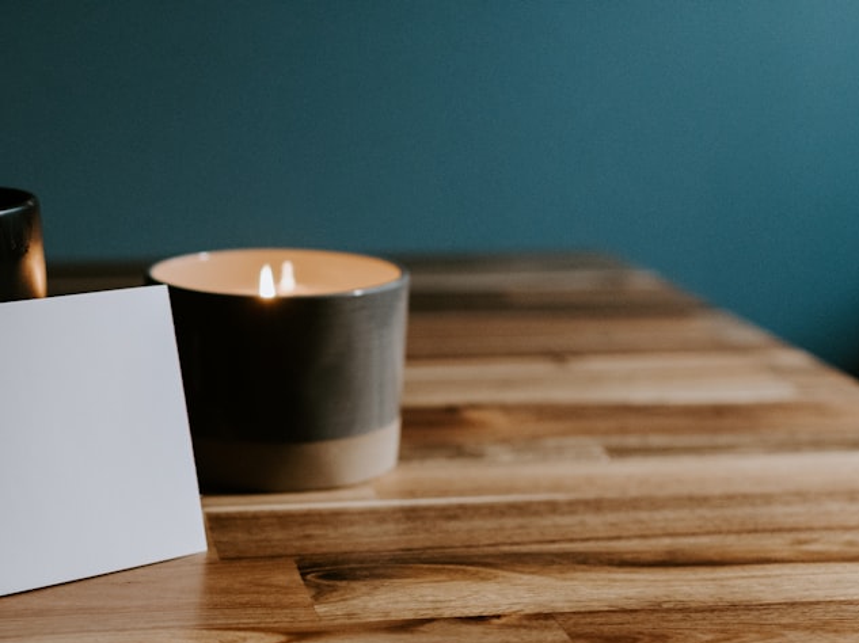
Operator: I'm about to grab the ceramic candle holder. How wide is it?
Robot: About 0.100 meters
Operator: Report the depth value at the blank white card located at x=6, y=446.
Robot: About 0.657 meters
